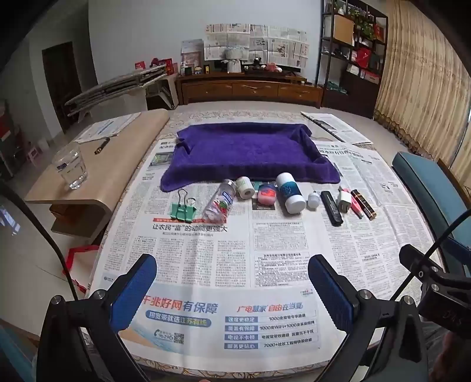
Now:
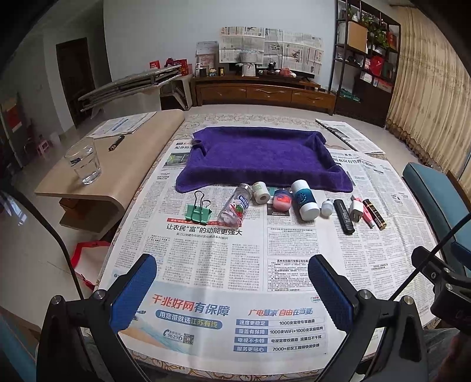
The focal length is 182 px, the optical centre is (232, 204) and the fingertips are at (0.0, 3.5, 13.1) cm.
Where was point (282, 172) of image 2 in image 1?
[267, 165]
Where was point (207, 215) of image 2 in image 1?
[192, 213]
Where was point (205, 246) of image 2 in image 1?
[191, 245]
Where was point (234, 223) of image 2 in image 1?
[219, 220]
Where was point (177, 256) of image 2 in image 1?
[164, 256]
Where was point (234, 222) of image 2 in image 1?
[219, 219]
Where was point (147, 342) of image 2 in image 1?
[138, 343]
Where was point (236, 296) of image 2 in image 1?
[223, 293]
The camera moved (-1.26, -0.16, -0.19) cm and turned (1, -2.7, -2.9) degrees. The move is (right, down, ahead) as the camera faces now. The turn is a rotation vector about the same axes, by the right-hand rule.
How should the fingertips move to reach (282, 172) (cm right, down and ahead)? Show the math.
Same point in image 1: (267, 165)
Lens distortion: small
Without the rotation = (267, 165) rotated by (-1, 2.7, 2.9) degrees = (278, 170)
Shift in x = 278 − 282 = -4 px, too small to triangulate
Estimated depth ≈ 35.0 cm
Right of the camera ≈ 9.9 cm
Down from the camera ≈ -6.5 cm
From the fingertips = (right, down, depth) − fingertips = (9.9, -6.5, 35.0) − (0.0, 3.5, 13.1) = (9.9, -10.0, 21.9) cm
Would closing now pinch that exact spot? no
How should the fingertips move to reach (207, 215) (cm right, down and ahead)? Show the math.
Same point in image 1: (192, 213)
Lens distortion: small
Without the rotation = (192, 213) rotated by (-1, 2.7, 2.9) degrees = (200, 214)
Shift in x = 200 − 207 = -7 px, too small to triangulate
Estimated depth ≈ 30.8 cm
Right of the camera = (x − centre x) × depth ÷ focal length = (207 − 232) × 30.8 ÷ 182 = -4.2 cm
Down from the camera = (y − centre y) × depth ÷ focal length = (215 − 204) × 30.8 ÷ 182 = 1.9 cm
From the fingertips = (right, down, depth) − fingertips = (-4.2, 1.9, 30.8) − (0.0, 3.5, 13.1) = (-4.2, -1.6, 17.7) cm
Would closing now pinch that exact spot? no
